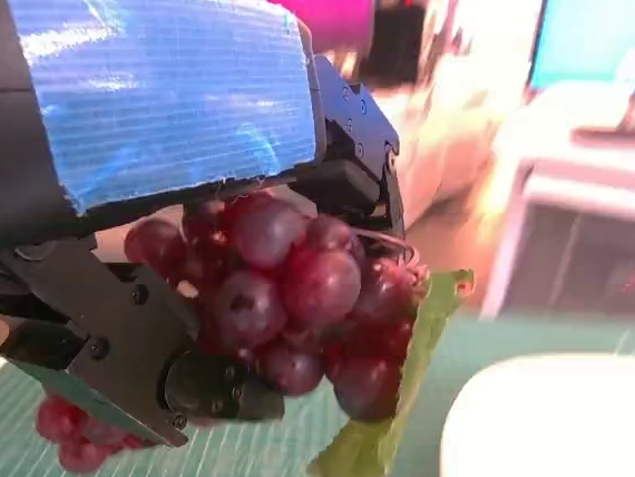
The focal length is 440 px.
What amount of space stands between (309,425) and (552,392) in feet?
0.503

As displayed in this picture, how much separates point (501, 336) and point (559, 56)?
3.265 feet

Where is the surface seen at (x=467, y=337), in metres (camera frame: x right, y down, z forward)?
(0.133, 0.088, 0.385)

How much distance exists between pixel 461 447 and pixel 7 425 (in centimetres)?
27.8

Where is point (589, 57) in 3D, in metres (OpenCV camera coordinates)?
(0.663, -0.440, 1.070)

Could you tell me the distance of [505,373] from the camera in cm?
25.6

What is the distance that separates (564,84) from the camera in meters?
1.110

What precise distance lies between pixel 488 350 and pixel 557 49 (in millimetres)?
1022

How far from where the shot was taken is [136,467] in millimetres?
248

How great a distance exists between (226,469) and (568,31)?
4.014ft

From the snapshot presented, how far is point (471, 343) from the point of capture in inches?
14.82

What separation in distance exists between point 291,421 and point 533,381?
0.156 metres

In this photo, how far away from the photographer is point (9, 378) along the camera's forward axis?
311 mm

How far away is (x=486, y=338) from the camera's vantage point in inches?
15.08

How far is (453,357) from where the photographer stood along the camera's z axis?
1.180 feet

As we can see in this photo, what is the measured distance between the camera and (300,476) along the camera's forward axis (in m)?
0.252

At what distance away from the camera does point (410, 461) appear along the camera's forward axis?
0.871 feet

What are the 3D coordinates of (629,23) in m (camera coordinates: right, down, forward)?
(0.709, -0.487, 1.002)
